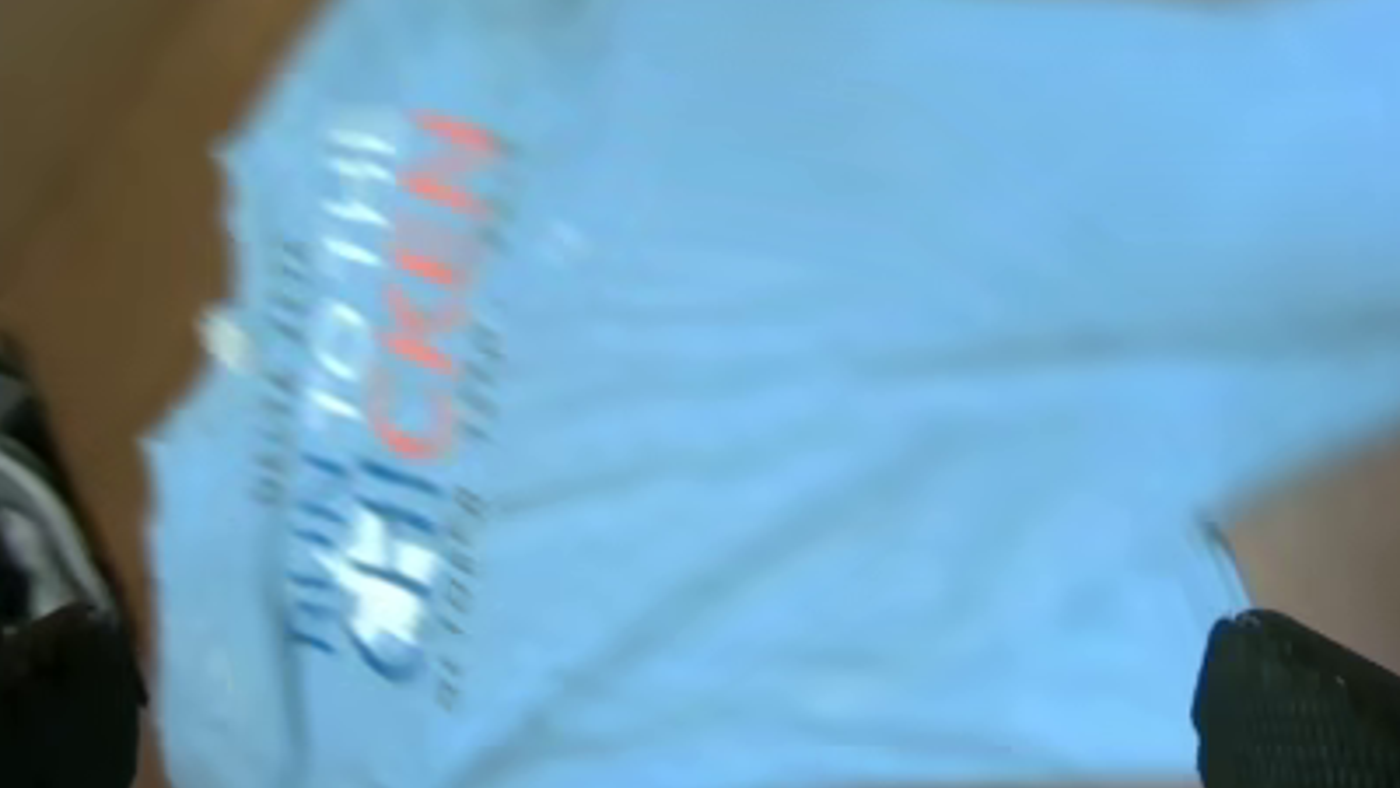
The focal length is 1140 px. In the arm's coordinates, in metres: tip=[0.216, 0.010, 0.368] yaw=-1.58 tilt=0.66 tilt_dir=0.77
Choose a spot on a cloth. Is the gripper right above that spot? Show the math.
Cloth: at (810, 288)
Going straight down, the gripper lands at: (1145, 366)
Offset right in the image ≈ -0.137 m
Offset up in the image ≈ 0.028 m
Image right, in the arm's axes = (cos(yaw), sin(yaw)) = (cos(-1.58), sin(-1.58)) = (-0.009, -1.000)
Image up, in the arm's axes = (-sin(yaw), cos(yaw)) = (1.000, -0.009)
Move = offset right · image right + offset up · image up = -0.137 · (-0.009, -1.000) + 0.028 · (1.000, -0.009) = (0.029, 0.137) m
Target = tip + move = (0.216, 0.010) + (0.029, 0.137) = (0.245, 0.147) m
Distance to move = √(0.029² + 0.137²) = 0.140 m
Lined up (within 0.02 m)? 0.140 ≥ 0.02, so no
